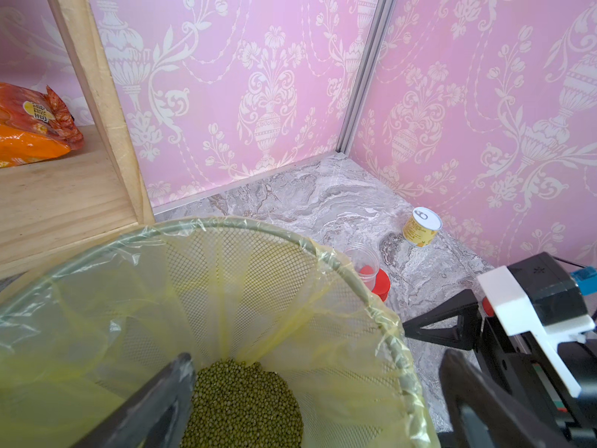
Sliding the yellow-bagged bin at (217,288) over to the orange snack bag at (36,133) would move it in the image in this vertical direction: up.
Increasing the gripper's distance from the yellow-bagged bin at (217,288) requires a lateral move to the right.
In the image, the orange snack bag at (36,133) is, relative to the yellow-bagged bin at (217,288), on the left.
